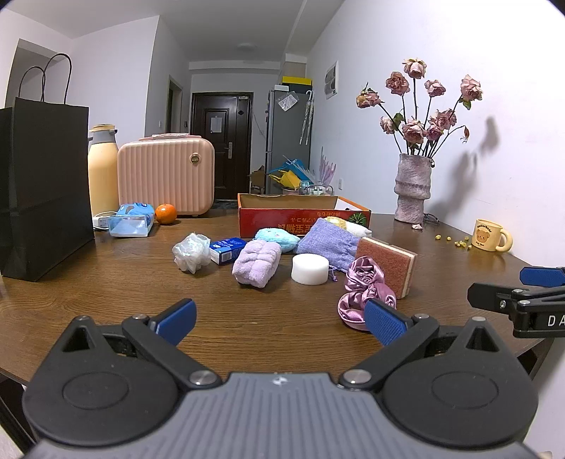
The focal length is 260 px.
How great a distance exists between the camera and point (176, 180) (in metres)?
0.733

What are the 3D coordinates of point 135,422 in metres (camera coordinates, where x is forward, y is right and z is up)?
(0.038, -0.030, -0.038)

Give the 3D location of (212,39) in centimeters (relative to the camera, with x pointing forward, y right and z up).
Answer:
(307.9, -103.4, 296.7)

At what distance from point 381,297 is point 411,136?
58.8 cm

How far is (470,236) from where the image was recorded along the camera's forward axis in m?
0.753

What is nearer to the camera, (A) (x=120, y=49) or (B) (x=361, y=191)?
(B) (x=361, y=191)

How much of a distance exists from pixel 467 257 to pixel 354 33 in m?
2.091

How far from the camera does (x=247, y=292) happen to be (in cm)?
38.0

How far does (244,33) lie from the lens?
2.936 meters

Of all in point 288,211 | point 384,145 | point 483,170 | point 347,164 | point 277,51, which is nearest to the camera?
point 288,211

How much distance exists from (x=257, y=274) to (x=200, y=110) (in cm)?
508.8

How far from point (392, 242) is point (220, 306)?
19.03 inches

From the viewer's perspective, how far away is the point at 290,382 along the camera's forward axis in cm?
5.8

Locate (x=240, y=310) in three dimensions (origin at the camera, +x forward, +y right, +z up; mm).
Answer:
(335, -53, -98)

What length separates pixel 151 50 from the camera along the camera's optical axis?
223.1 cm

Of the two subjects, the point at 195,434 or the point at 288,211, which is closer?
the point at 195,434

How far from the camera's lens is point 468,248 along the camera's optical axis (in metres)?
0.627

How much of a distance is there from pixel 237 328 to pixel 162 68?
3.696m

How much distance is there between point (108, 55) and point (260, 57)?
2.683 metres

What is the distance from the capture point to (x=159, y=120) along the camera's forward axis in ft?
9.836

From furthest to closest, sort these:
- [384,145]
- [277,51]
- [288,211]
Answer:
[277,51] > [384,145] > [288,211]

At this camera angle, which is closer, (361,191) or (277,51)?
(361,191)

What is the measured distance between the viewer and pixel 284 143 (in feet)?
10.701
